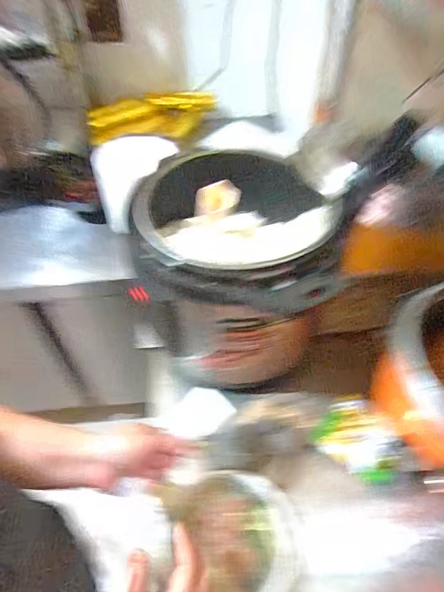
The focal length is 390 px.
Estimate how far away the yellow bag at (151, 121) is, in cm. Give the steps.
Edges: (86, 116), (214, 110)
Real size: about 38.7 cm
Apparent size = sqrt((214 - 86)^2 + (116 - 110)^2) = 128 px
Depth = focal length * real size / apparent size = 390 * 38.7 / 128 = 117.9 cm
